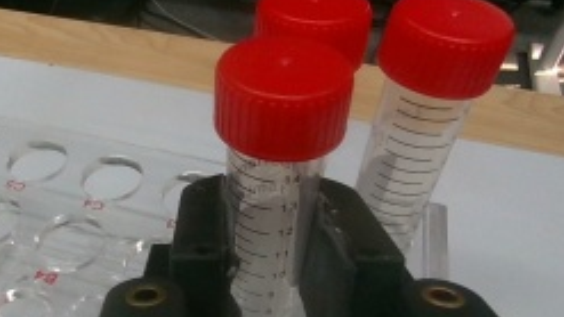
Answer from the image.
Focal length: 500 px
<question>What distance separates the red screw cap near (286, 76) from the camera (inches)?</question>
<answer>2.3 inches</answer>
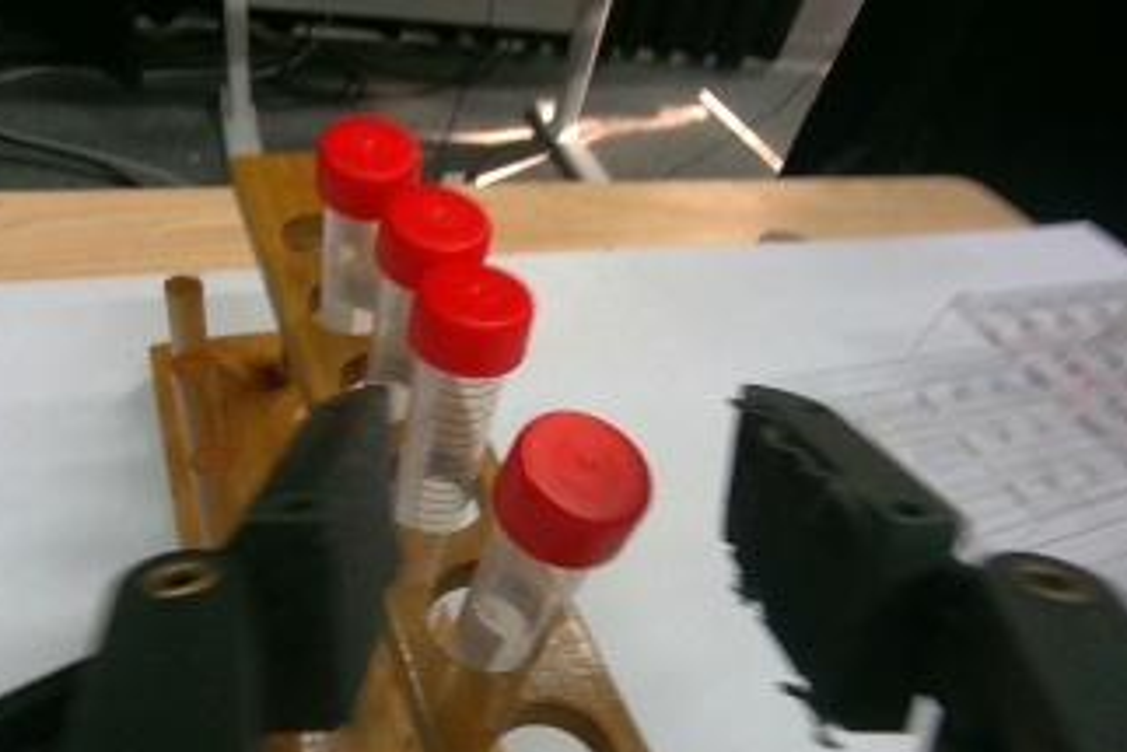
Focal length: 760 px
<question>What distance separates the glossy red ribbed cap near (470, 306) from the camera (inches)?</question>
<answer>4.9 inches</answer>
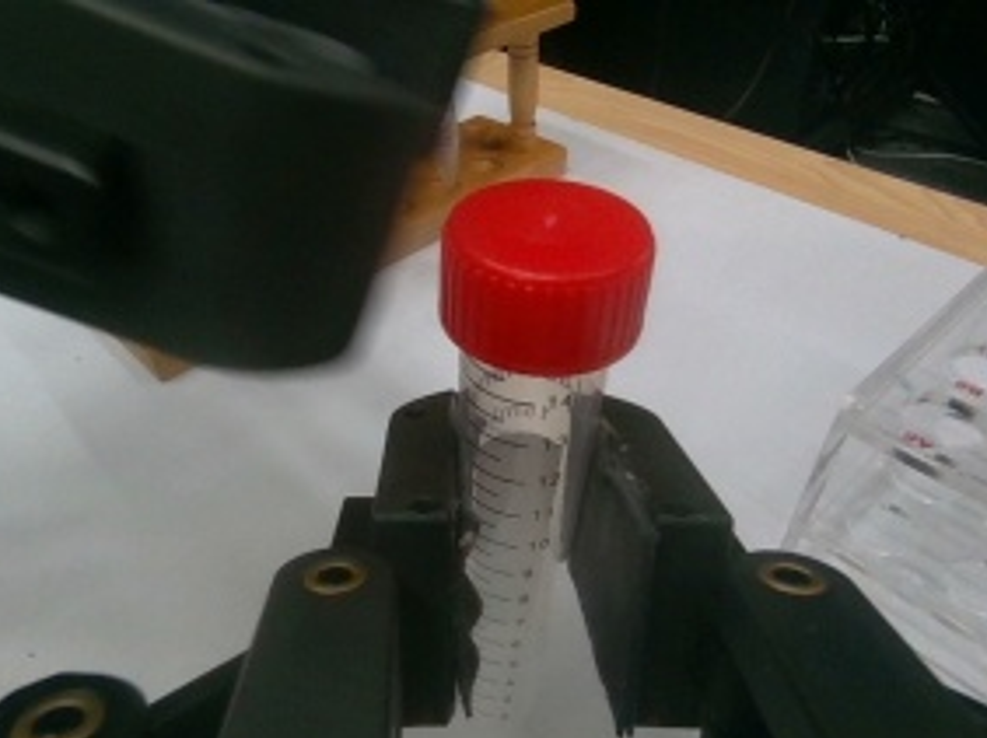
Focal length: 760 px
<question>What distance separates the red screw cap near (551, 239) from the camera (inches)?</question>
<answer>2.4 inches</answer>
